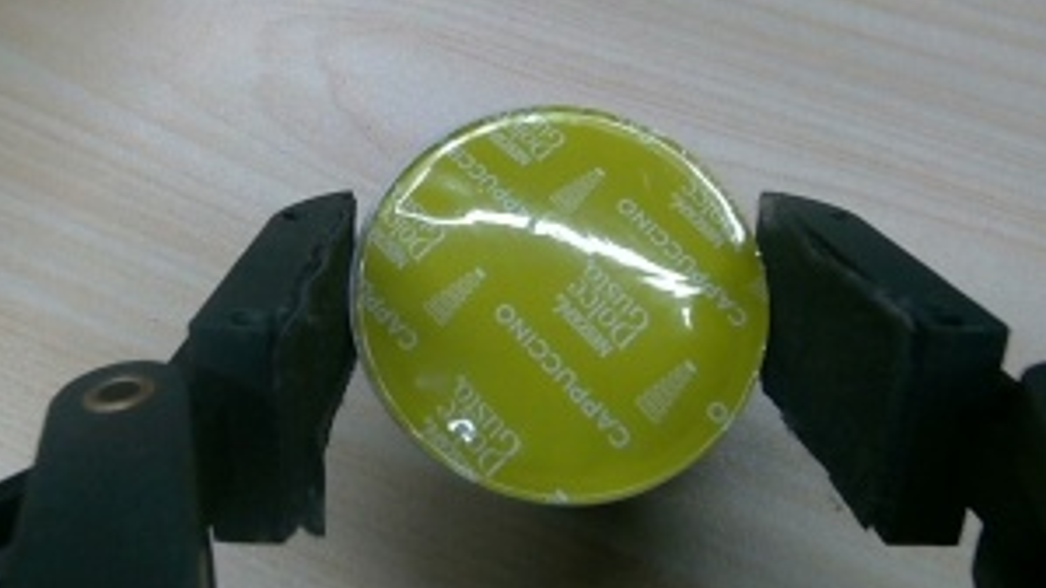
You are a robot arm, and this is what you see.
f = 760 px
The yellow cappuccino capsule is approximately 4 cm in width.
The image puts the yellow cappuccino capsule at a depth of 8 cm.
